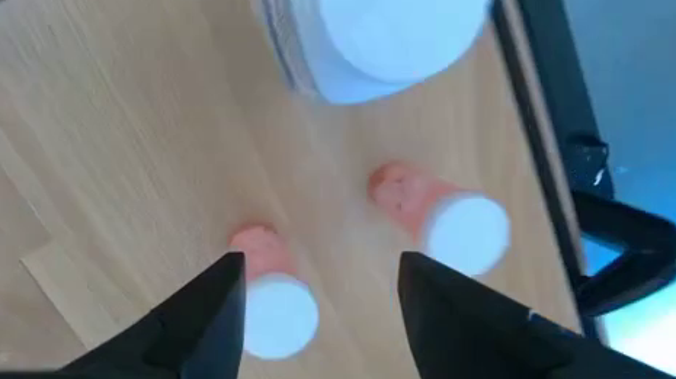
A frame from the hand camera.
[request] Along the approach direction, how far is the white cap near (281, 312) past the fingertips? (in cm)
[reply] About 2.3 cm
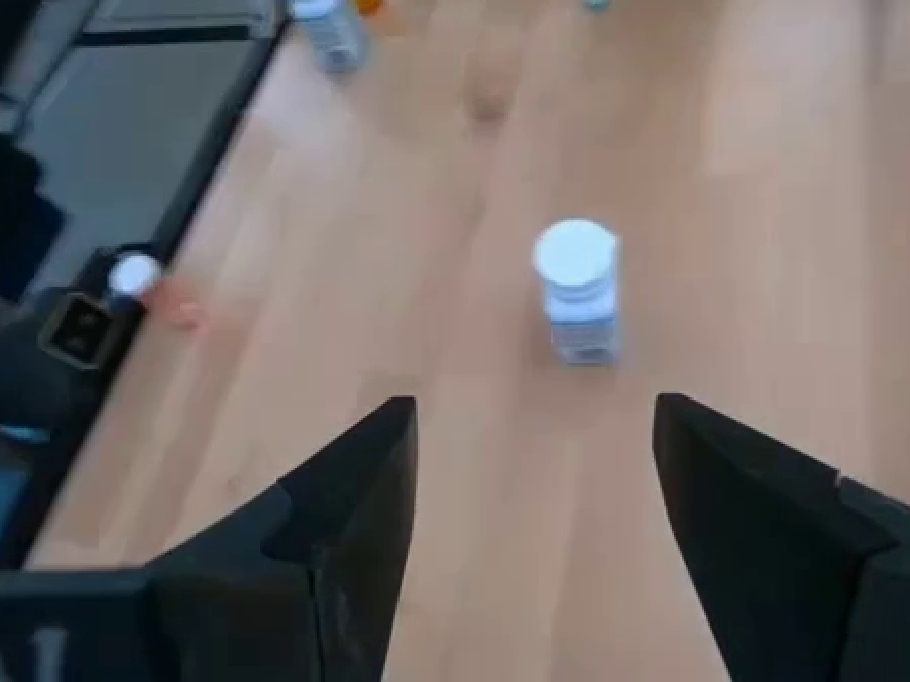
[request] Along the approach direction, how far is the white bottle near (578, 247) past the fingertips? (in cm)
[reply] About 21.7 cm
